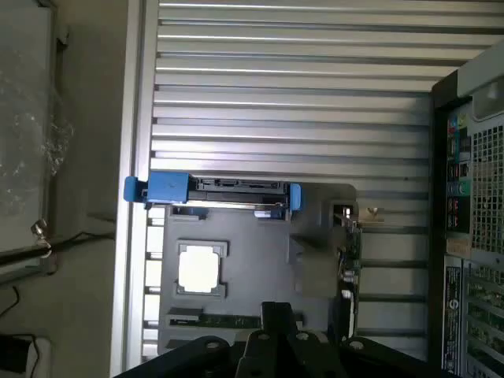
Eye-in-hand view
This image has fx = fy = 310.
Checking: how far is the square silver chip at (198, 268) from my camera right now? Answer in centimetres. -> 33.9 cm from the camera.
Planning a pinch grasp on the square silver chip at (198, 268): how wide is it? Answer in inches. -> Approximately 1.8 in.
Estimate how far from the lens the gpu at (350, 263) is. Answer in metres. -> About 0.287 m.
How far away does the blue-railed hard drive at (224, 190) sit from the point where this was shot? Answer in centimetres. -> Depth: 20.8 cm.
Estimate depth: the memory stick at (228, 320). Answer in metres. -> I'd say 0.338 m.
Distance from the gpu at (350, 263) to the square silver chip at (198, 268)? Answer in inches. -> Estimated: 6.3 in.
